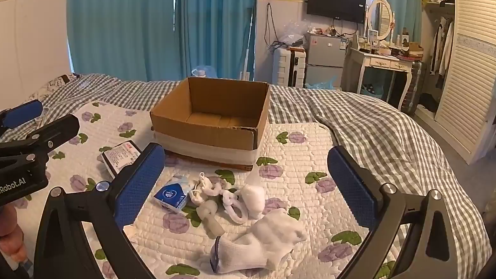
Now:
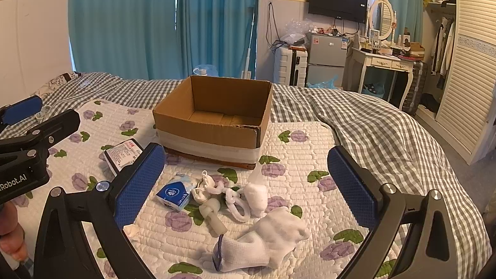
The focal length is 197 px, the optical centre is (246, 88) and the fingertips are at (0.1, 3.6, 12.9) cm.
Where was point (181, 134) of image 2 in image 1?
[179, 136]
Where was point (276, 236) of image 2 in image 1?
[274, 238]
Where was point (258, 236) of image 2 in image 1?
[255, 237]
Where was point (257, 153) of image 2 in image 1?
[255, 154]
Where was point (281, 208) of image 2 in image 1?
[278, 210]
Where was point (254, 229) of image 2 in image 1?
[251, 231]
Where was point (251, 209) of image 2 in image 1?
[249, 211]
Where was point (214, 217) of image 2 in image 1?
[211, 218]
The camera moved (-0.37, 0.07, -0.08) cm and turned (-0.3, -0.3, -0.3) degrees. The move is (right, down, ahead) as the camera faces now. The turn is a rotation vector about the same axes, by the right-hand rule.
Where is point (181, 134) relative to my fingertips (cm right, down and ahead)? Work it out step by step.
Same point in image 1: (179, 136)
Lens distortion: small
Corrected for the turn = (179, 136) rotated by (0.3, 0.3, 0.3) degrees = (180, 134)
Disparity in x = 180 − 181 = -1 px, too small to triangulate
Depth by eye ≈ 35.8 cm
Right of the camera ≈ -12.4 cm
Down from the camera ≈ 8.9 cm
From the fingertips = (right, down, depth) − fingertips = (-12.4, 8.9, 35.8) − (0.1, 3.6, 12.9) = (-12.5, 5.3, 22.9) cm
Is that point where the fingertips would close? no
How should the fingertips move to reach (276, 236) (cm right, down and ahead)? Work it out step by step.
Same point in image 1: (274, 238)
Lens distortion: too large to triangulate
Depth by eye ≈ 19.7 cm
Right of the camera ≈ 3.9 cm
Down from the camera ≈ 19.1 cm
From the fingertips = (right, down, depth) − fingertips = (3.9, 19.1, 19.7) − (0.1, 3.6, 12.9) = (3.8, 15.5, 6.8) cm
Is that point where the fingertips would close? no
